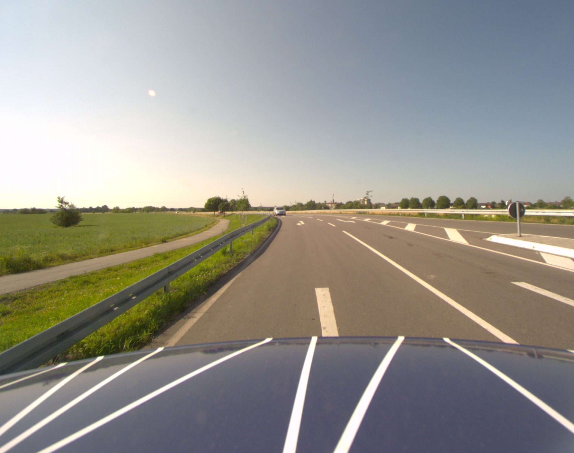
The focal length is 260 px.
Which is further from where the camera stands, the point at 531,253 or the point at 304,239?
the point at 304,239

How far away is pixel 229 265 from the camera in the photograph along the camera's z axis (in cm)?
775

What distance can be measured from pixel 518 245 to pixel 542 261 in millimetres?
1714

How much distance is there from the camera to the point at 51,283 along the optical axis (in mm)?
9852

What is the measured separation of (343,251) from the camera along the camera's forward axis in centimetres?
891

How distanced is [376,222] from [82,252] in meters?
19.0

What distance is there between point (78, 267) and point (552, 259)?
59.1 feet

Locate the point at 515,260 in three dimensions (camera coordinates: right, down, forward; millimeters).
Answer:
(6166, 921, 6314)

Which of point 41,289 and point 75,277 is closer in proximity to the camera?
point 41,289

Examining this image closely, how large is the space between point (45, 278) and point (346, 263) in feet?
37.3

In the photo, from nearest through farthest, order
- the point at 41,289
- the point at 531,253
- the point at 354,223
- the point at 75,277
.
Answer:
the point at 531,253 < the point at 41,289 < the point at 75,277 < the point at 354,223

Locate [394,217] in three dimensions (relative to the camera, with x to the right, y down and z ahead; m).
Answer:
(11.09, -0.92, 24.93)

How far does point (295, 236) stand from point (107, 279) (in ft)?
26.1

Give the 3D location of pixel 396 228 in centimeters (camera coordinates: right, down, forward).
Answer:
(662, 14, 1464)

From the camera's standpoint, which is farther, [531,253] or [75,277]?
[75,277]

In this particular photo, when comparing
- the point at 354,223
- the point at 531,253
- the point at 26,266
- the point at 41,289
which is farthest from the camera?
the point at 354,223

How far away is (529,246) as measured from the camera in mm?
7275

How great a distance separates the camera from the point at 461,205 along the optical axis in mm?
38134

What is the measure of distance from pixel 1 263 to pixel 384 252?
48.3 feet

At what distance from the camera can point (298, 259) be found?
315 inches

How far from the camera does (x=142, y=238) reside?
2390 centimetres

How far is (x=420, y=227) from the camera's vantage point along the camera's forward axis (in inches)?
588

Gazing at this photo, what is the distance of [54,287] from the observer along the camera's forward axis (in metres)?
8.88
